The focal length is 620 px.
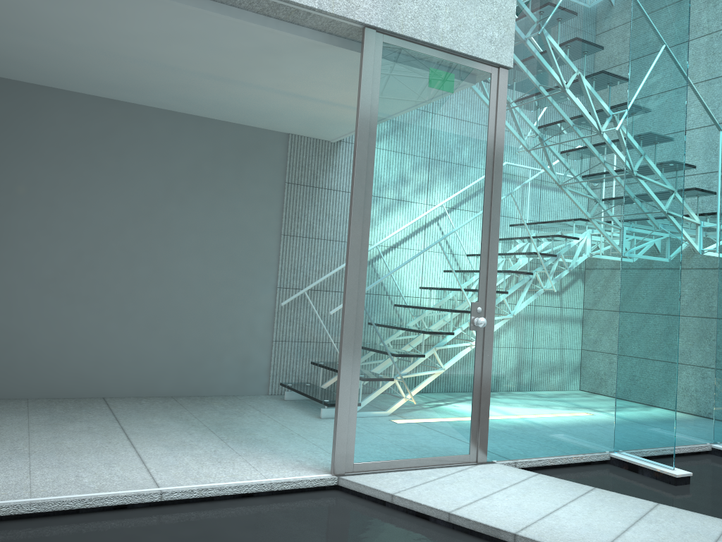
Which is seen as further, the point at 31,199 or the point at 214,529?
the point at 31,199

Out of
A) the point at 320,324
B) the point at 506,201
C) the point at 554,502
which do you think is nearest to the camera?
the point at 554,502

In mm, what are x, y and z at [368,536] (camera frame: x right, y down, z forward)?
(27, 1033, 2254)

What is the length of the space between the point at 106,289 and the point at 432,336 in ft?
7.73

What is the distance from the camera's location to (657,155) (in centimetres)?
354

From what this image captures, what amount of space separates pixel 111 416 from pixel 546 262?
2.62m

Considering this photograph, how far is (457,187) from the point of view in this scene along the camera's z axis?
10.3ft

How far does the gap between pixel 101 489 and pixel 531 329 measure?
2184mm

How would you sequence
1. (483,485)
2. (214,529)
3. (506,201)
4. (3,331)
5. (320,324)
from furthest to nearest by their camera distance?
(320,324)
(3,331)
(506,201)
(483,485)
(214,529)

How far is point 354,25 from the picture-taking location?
289cm

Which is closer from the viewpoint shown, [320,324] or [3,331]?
[3,331]

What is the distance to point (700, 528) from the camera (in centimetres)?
241

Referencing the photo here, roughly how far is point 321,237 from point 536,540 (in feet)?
10.2

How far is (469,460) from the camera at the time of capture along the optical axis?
123 inches

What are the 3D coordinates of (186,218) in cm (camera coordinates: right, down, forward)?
(-124, -22, 445)

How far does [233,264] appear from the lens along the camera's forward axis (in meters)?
4.60

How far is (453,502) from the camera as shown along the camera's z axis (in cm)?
251

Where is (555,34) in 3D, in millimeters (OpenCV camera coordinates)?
(1087, -1195, 3486)

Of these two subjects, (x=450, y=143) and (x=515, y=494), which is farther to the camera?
(x=450, y=143)

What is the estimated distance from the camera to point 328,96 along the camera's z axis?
3848 millimetres

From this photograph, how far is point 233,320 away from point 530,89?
8.57 ft

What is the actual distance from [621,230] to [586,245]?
311mm

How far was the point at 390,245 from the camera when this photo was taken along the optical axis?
116 inches
